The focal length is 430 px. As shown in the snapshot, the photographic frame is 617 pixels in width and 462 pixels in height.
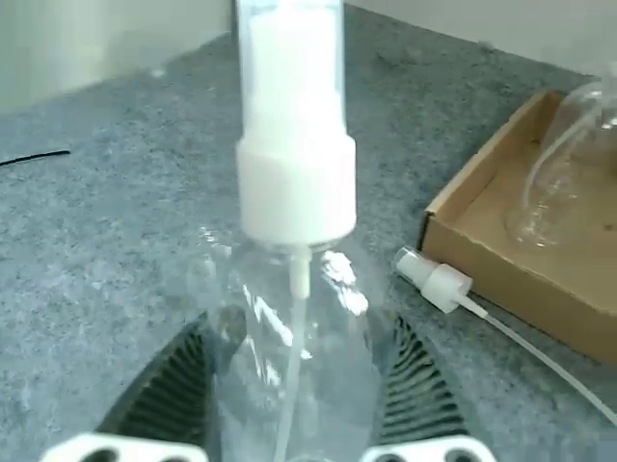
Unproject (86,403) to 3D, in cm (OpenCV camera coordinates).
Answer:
(-11.6, 8.6, 21.6)

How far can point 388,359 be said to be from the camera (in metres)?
0.103

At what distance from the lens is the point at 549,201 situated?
285mm

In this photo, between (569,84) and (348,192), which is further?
(569,84)

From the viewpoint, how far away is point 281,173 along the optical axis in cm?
10.5

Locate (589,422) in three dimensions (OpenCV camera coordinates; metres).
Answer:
(0.123, 0.087, 0.199)

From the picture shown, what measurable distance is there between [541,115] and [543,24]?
132mm

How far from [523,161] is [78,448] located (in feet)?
1.030

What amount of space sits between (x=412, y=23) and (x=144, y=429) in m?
0.480

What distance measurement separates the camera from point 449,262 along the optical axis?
0.785 ft

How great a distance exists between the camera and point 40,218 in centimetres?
30.3

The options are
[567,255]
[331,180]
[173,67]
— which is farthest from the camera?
[173,67]

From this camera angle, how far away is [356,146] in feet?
1.100

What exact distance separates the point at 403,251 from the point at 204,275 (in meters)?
0.119

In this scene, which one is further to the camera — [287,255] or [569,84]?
[569,84]

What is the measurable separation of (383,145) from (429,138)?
3.7 cm

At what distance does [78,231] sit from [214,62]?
0.737 feet

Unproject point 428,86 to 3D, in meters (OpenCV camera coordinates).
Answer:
(0.096, -0.128, 0.384)

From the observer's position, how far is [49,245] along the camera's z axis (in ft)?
0.936

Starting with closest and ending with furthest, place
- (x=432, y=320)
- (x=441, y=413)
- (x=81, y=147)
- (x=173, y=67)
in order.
(x=441, y=413) → (x=432, y=320) → (x=81, y=147) → (x=173, y=67)

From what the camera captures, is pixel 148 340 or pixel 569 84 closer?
pixel 148 340

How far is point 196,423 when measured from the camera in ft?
0.287

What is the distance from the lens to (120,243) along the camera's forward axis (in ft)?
0.928
